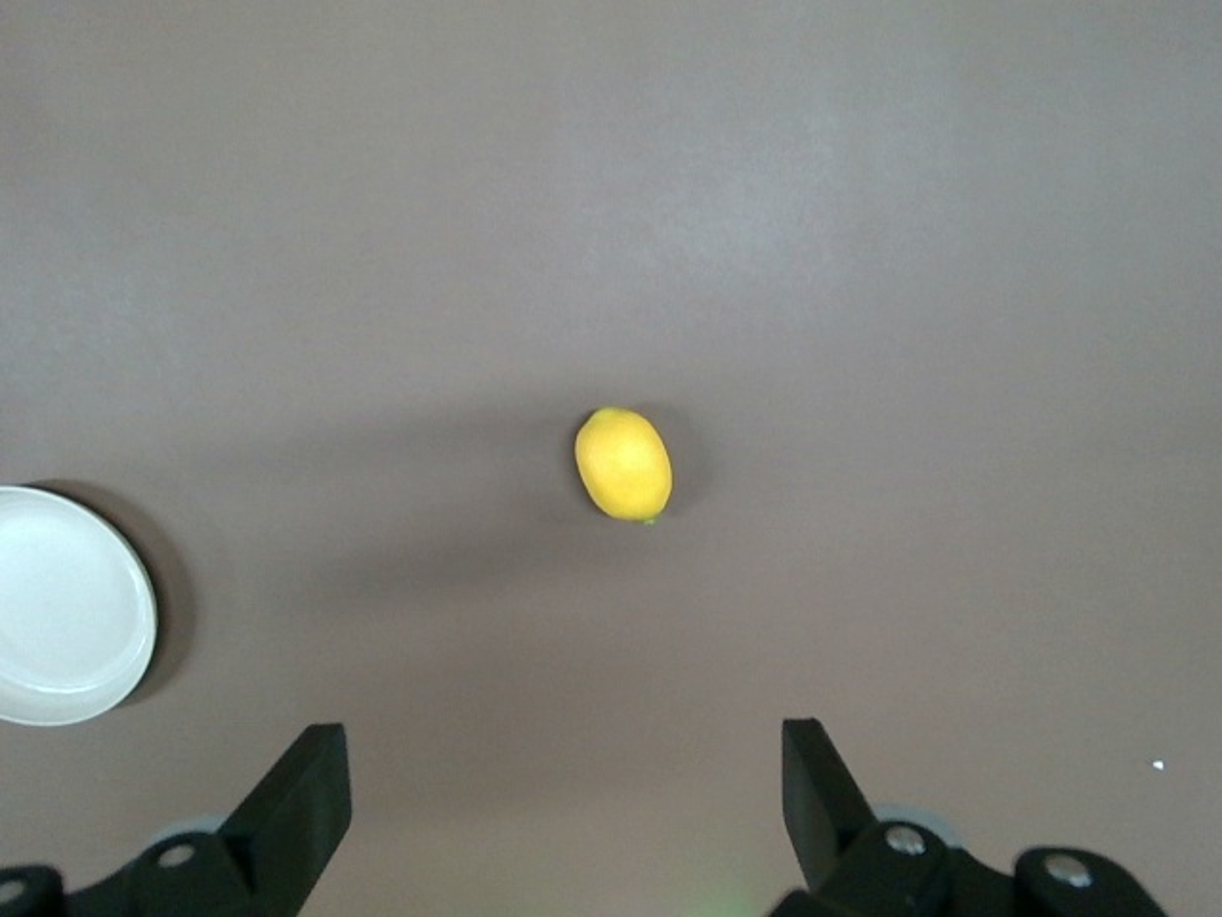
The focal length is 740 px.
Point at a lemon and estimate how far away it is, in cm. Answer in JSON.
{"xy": [621, 449], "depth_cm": 51.2}
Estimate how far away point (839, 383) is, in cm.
54.8
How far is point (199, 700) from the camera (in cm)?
61.9
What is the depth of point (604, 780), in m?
0.63
